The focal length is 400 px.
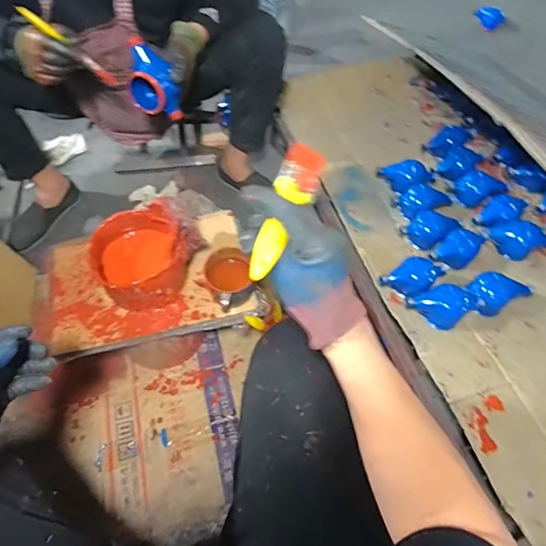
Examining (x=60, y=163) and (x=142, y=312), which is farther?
(x=60, y=163)

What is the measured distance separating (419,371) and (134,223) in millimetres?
657

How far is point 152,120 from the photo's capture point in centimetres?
100.6

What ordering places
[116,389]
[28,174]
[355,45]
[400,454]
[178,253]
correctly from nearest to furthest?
[400,454]
[178,253]
[116,389]
[28,174]
[355,45]

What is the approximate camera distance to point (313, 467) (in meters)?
0.435

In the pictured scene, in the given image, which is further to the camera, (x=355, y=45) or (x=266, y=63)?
(x=355, y=45)

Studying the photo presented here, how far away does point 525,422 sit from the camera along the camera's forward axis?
2.646ft

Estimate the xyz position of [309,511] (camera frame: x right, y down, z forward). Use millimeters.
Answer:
(37, 243, 422)

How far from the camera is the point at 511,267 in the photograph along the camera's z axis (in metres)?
1.031

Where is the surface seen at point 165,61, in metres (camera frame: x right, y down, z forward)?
(-0.215, -0.422, 0.768)

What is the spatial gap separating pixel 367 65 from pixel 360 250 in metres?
0.793

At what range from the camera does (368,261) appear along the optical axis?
99.7 centimetres

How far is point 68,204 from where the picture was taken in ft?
3.771

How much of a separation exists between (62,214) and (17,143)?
227 millimetres

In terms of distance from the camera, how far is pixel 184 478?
81.9 centimetres

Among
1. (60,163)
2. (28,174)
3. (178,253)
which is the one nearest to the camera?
(178,253)

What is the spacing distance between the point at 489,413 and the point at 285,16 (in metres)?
1.571

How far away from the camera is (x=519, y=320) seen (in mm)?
906

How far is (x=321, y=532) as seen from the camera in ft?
1.342

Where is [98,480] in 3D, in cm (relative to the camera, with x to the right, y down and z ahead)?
(-35.3, 41.7, 80.8)

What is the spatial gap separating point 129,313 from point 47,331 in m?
0.163

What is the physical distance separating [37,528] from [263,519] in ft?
0.800
